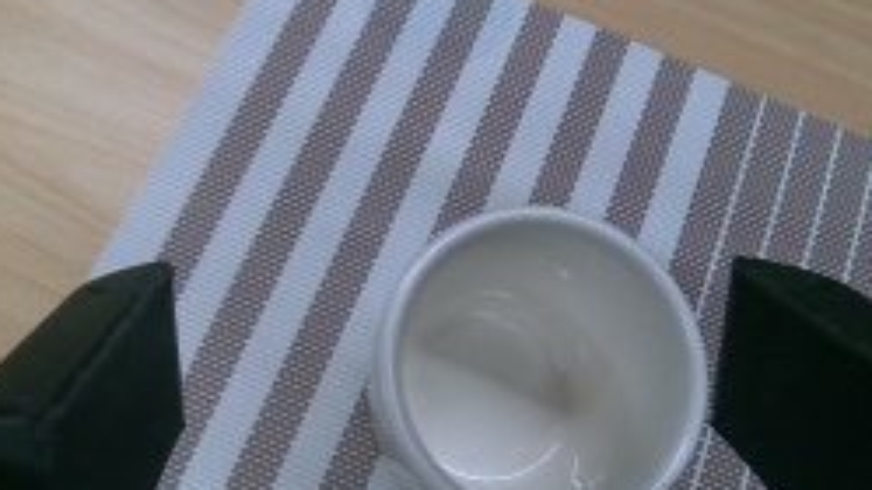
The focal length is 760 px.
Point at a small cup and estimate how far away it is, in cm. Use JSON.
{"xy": [537, 379], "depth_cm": 20.3}
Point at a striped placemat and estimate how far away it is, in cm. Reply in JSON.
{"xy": [414, 103], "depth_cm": 23.3}
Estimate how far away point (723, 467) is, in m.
0.209
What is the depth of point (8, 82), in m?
0.228
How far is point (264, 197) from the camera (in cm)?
22.2
